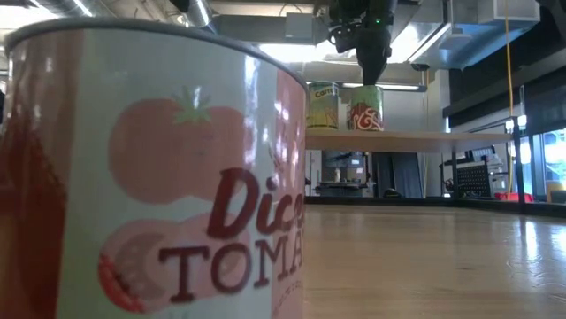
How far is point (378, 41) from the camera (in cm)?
49.1
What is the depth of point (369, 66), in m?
0.569
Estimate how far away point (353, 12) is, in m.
0.591
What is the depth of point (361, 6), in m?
0.583
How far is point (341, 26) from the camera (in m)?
0.558
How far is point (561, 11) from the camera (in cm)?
41.8
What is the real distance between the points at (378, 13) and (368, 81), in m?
0.124
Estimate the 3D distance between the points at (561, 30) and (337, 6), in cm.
36.8
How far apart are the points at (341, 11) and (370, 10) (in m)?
0.067
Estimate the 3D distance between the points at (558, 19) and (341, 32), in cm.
32.7
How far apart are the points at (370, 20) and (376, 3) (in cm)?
3.2
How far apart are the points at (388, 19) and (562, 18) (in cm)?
25.0
